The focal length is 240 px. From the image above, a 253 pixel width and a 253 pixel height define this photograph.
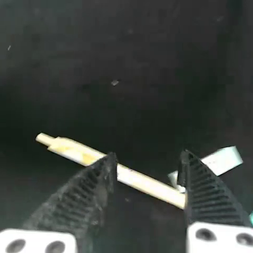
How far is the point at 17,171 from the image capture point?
7.06 inches

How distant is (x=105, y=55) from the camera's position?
206 mm

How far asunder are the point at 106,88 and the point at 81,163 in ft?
0.21

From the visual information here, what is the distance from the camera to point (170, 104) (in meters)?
0.21

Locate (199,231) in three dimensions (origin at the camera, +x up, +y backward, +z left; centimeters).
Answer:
(-3.4, -7.7, -2.4)

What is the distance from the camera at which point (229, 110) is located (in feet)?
0.72

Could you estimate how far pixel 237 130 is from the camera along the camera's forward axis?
21.9 cm

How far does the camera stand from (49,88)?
19.3 centimetres

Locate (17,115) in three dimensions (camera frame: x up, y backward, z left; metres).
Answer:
(0.009, -0.185, 0.082)

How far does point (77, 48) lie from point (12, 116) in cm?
7.4

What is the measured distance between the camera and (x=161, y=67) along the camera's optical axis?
214 mm

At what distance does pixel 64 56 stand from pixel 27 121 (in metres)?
0.06

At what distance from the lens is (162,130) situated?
206 millimetres

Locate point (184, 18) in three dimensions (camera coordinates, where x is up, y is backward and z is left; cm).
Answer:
(10.3, -22.5, -5.6)

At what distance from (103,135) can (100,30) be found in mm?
92

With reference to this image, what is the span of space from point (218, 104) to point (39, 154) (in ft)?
0.53

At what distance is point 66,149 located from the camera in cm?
18.8

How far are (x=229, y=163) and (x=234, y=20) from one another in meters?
0.14
